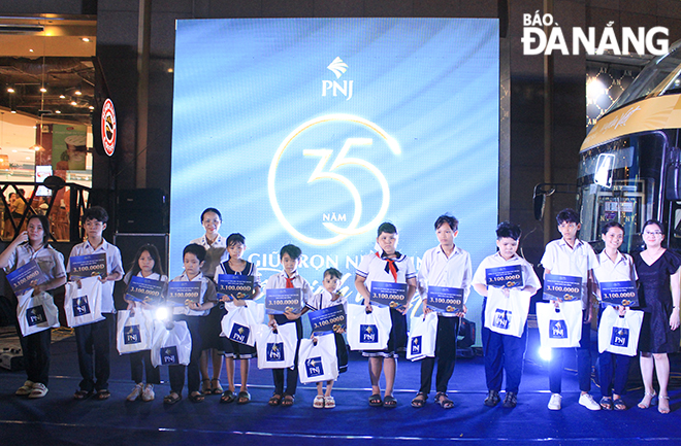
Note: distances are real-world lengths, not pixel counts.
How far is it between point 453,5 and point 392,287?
550 cm

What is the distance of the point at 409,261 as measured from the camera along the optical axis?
4.03 metres

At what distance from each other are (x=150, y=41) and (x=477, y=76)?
5006 millimetres

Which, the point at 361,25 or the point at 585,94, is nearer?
the point at 361,25

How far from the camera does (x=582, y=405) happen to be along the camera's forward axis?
13.0 feet

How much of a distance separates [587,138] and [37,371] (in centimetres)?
635

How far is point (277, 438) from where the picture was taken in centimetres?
321

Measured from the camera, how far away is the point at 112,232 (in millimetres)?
7359

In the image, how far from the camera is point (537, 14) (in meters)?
7.62

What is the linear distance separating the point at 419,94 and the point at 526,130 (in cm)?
247

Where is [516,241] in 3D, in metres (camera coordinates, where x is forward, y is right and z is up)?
(3.93, 1.47, -0.16)

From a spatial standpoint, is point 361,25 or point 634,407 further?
point 361,25

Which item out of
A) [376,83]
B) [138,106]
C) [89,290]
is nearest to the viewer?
[89,290]

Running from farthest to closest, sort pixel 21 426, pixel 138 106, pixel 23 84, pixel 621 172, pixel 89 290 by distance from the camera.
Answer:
1. pixel 23 84
2. pixel 138 106
3. pixel 621 172
4. pixel 89 290
5. pixel 21 426

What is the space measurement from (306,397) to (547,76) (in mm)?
6407

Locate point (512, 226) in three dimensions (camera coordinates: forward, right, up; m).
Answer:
(3.94, 1.44, -0.03)

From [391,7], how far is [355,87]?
203 cm

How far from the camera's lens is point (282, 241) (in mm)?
6105

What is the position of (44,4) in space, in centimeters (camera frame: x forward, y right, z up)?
(777, -489, 362)

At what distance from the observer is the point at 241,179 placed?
6148mm

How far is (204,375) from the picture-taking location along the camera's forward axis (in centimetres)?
416

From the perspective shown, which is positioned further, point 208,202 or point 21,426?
point 208,202

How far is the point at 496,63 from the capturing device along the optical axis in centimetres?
607
